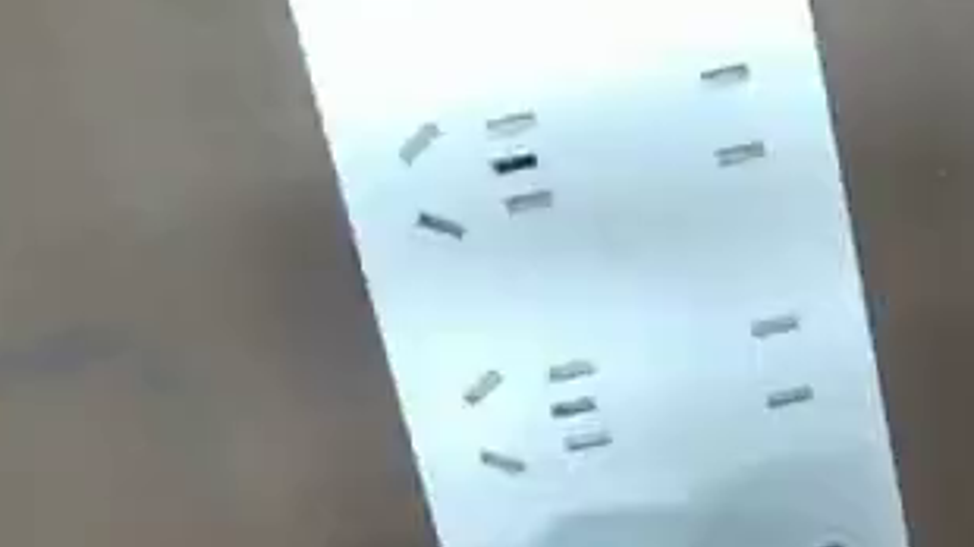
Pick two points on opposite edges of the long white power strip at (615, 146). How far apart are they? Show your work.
Physical size ≈ 8.1 cm
Edge pixels: (343, 199), (828, 106)
Apparent size = √((828 - 343)² + (199 - 106)²) = 494 px
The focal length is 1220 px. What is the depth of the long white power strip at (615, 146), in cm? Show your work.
Depth = focal length · physical size / apparent size = 1220 · 8.1 / 494 = 20.0 cm
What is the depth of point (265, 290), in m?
0.225
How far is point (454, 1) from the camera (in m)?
0.192
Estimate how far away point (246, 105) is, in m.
0.217
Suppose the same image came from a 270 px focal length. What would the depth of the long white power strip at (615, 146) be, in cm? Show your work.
Depth = focal length · physical size / apparent size = 270 · 8.1 / 494 = 4.4 cm
